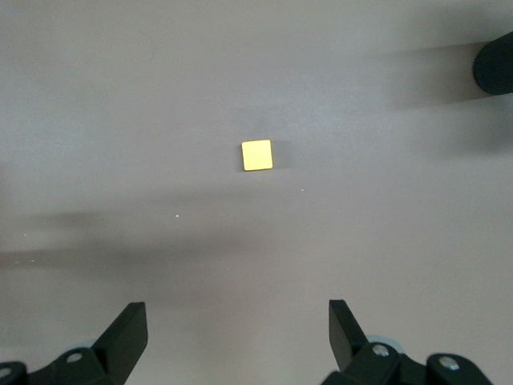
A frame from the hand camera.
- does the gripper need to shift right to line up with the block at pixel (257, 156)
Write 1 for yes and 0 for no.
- 1
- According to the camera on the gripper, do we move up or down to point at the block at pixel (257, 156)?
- up
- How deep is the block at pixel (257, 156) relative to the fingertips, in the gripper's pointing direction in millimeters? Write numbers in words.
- three hundred eighty-eight millimetres
